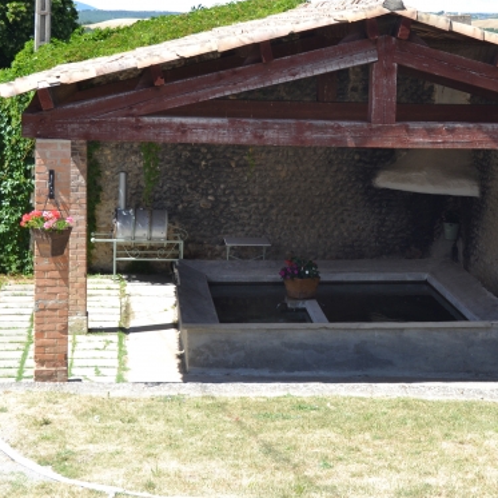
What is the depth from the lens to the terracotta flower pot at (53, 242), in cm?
928.1
